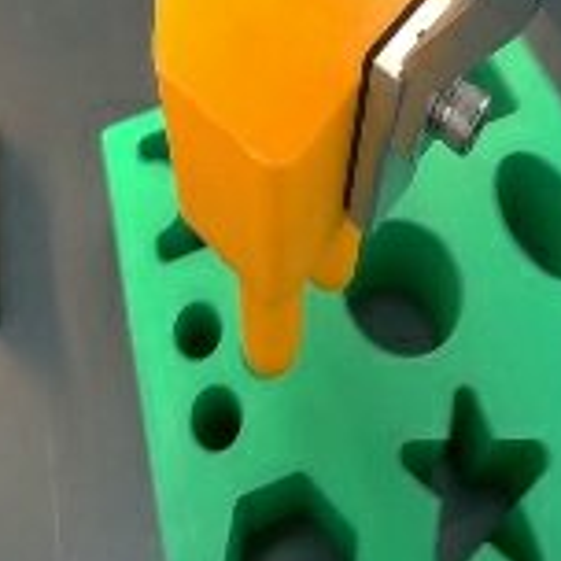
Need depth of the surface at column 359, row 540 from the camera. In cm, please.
~22.3 centimeters
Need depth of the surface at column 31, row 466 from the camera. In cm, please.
~28.6 centimeters
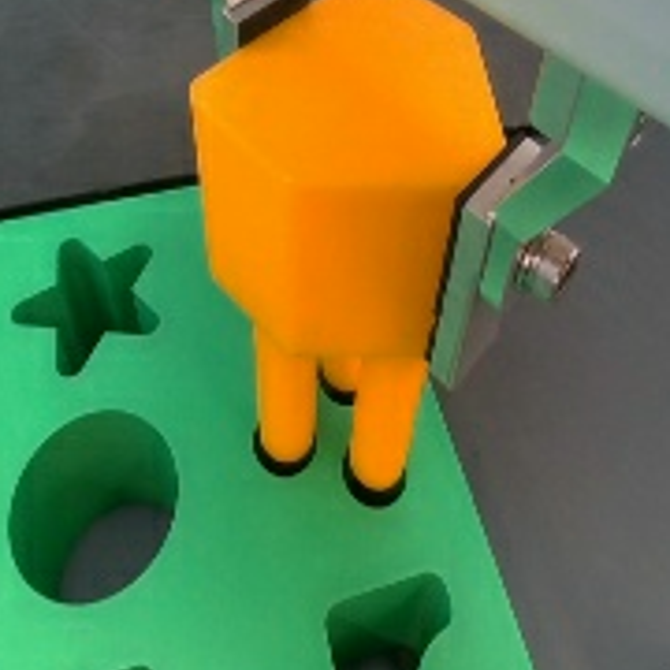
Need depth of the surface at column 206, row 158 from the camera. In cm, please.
~13.0 centimeters
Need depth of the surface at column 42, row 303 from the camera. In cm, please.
~23.1 centimeters
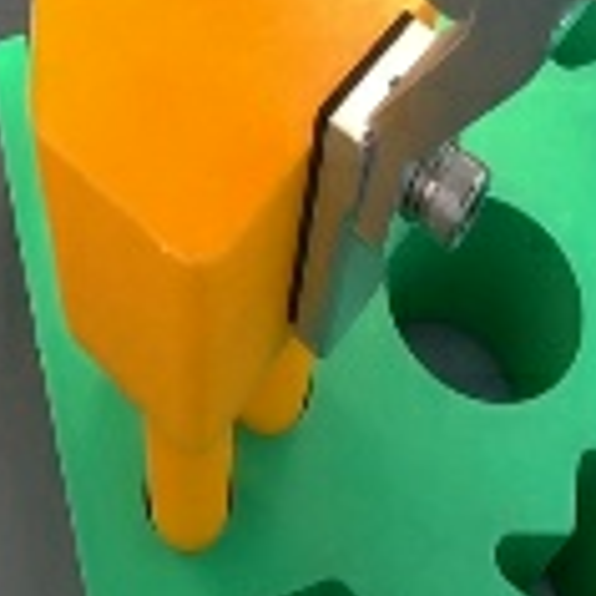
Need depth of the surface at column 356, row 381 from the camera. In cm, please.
~21.3 centimeters
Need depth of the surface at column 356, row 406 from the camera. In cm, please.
~21.0 centimeters
